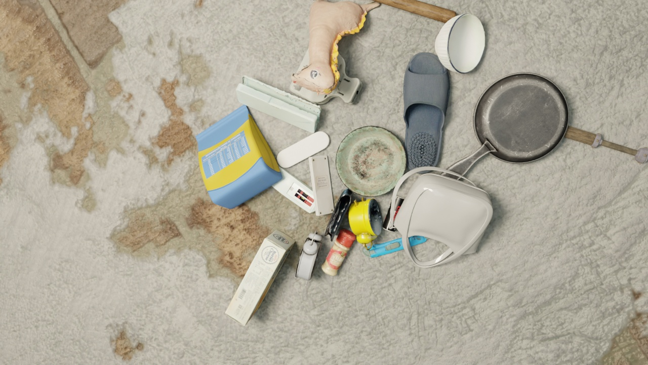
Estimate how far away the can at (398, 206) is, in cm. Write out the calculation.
Edge pixels: (397, 196), (389, 230)
True size ≈ 8.0 cm
Size in pixels = √((397 - 389)² + (230 - 196)²) = 35 px
Focal length ≈ 460 px
Depth = focal length · true size / size in pixels = 460 · 8.0 / 35 = 105.1 cm
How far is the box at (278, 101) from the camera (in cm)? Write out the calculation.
Edge pixels: (236, 87), (319, 121)
True size ≈ 20.5 cm
Size in pixels = √((319 - 236)² + (121 - 87)²) = 90 px
Depth = focal length · true size / size in pixels = 460 · 20.5 / 90 = 104.8 cm
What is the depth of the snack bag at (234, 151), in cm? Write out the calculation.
Edge pixels: (213, 124), (254, 196)
True size ≈ 19.4 cm
Size in pixels = √((254 - 213)² + (196 - 124)²) = 83 px
Depth = focal length · true size / size in pixels = 460 · 19.4 / 83 = 107.5 cm
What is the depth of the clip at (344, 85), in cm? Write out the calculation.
Edge pixels: (289, 85), (361, 85)
True size ≈ 16.4 cm
Size in pixels = 361 - 289 = 72 px
Depth = focal length · true size / size in pixels = 460 · 16.4 / 72 = 104.8 cm
